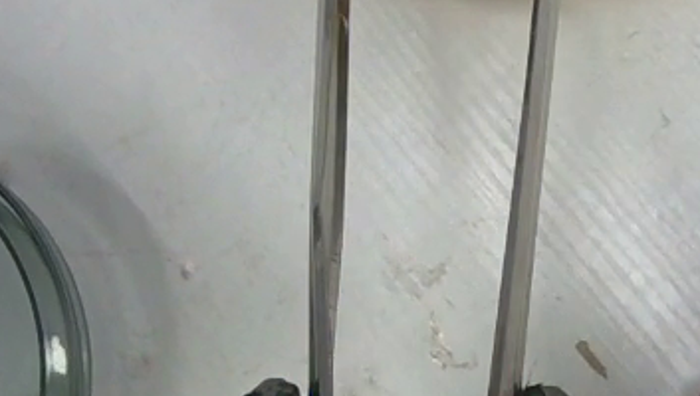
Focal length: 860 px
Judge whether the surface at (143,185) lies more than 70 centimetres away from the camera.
no
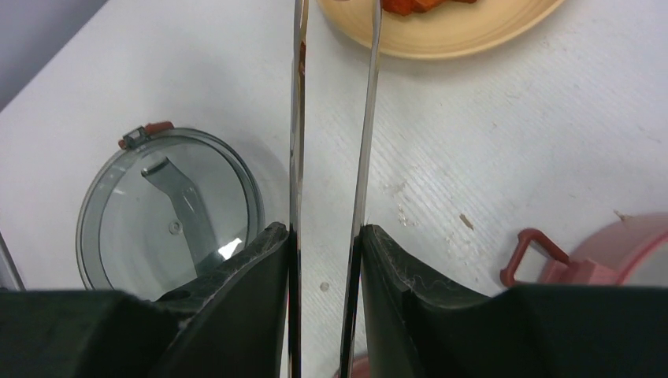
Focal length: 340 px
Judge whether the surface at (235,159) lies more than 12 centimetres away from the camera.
yes
